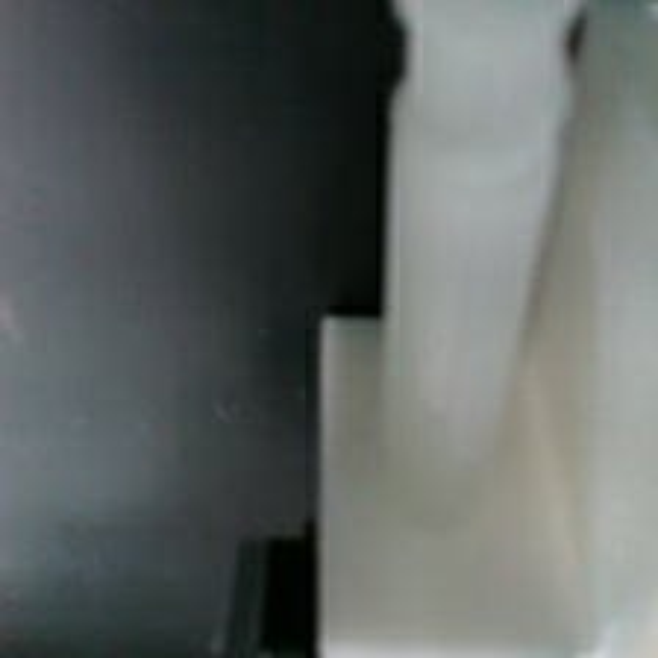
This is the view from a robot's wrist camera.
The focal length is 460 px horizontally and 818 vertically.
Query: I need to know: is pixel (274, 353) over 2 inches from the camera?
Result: yep
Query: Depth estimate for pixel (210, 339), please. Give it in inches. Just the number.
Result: 3.1
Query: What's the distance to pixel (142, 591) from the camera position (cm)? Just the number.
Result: 11.7
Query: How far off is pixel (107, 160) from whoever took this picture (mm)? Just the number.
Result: 65
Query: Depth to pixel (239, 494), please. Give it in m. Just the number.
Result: 0.098
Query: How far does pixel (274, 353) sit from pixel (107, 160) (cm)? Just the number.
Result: 3.1
